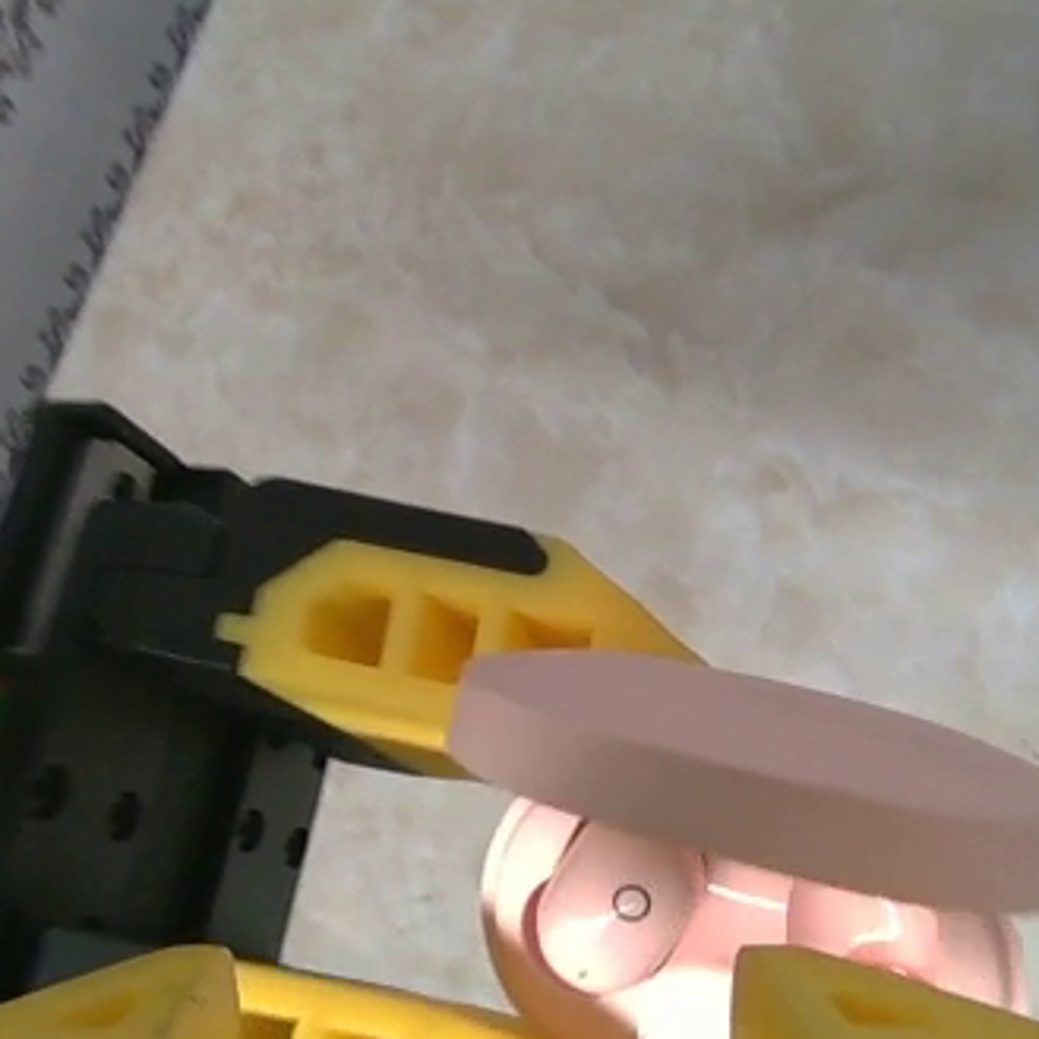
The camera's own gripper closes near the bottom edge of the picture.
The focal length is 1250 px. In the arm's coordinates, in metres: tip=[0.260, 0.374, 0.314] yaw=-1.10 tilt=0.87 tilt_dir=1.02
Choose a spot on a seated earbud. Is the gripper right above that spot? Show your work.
Seated earbud: at (611, 926)
Spot straight below the gripper: (700, 968)
Offset right in the picture: about -0.008 m
Offset up in the picture: about 0.004 m
Picture right, in the arm's axes = (cos(yaw), sin(yaw)) = (cos(-1.10), sin(-1.10)) = (0.454, -0.891)
Picture up, in the arm's axes = (-sin(yaw), cos(yaw)) = (0.891, 0.454)
Move = offset right * picture right + offset up * picture up = -0.008 * (0.454, -0.891) + 0.004 * (0.891, 0.454) = (0.000, 0.009) m
New position = tip + move = (0.260, 0.374) + (0.000, 0.009) = (0.260, 0.383) m
Distance to move = sqrt(0.000^2 + 0.009^2) = 0.009 m
Lined up (within 0.02 m)? 0.009 < 0.02, so yes
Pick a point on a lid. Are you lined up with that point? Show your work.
Lid: at (762, 772)
Spot straight below the gripper: (700, 968)
Offset right in the picture: about 0.018 m
Offset up in the picture: about 0.017 m
Picture right, in the arm's axes = (cos(yaw), sin(yaw)) = (cos(-1.10), sin(-1.10)) = (0.454, -0.891)
Picture up, in the arm's axes = (-sin(yaw), cos(yaw)) = (0.891, 0.454)
Move = offset right * picture right + offset up * picture up = 0.018 * (0.454, -0.891) + 0.017 * (0.891, 0.454) = (0.023, -0.008) m
New position = tip + move = (0.260, 0.374) + (0.023, -0.008) = (0.283, 0.366) m
Distance to move = sqrt(0.023^2 + (-0.008)^2) = 0.024 m
Lined up (within 0.02 m)? 0.024 >= 0.02, so no
